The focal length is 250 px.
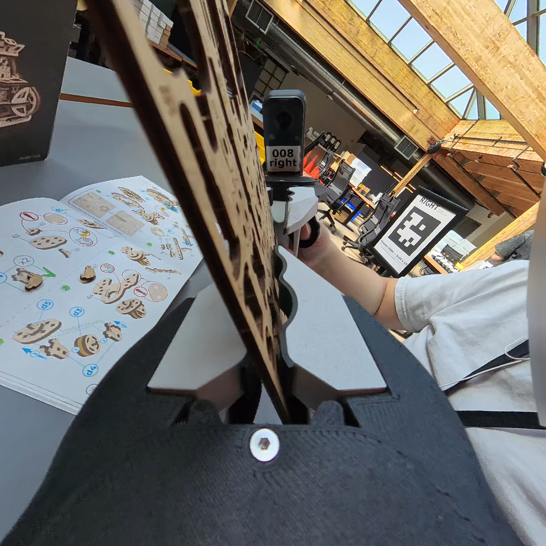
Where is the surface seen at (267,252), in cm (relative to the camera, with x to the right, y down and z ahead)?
(-0.2, -0.9, 10.6)

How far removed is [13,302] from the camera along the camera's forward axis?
154 mm

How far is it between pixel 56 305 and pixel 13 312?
0.78 inches

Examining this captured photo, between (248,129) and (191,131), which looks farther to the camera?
(248,129)

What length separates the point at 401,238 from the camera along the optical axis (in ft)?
3.174

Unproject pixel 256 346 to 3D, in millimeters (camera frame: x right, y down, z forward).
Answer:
(-4, 19, 63)

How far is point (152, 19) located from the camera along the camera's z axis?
2.479m

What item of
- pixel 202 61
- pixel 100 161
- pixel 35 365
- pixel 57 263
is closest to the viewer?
pixel 202 61

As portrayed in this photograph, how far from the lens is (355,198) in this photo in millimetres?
4933

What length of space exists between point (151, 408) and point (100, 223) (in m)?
0.251

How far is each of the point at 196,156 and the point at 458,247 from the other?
16.850 ft

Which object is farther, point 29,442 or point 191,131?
point 29,442

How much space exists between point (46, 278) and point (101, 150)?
0.878 ft

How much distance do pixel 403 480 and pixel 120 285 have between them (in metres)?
0.215

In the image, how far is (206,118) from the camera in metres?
0.051

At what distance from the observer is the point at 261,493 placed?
44mm

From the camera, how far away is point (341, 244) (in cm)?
412.3

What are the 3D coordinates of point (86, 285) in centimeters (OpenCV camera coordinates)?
(-13.9, 0.9, 18.5)

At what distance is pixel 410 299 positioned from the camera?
41.5 cm

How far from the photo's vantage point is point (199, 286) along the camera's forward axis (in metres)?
0.271

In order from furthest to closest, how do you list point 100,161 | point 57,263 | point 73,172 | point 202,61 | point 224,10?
point 100,161, point 73,172, point 57,263, point 224,10, point 202,61

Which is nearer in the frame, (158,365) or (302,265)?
(158,365)

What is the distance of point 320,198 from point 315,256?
11.6cm
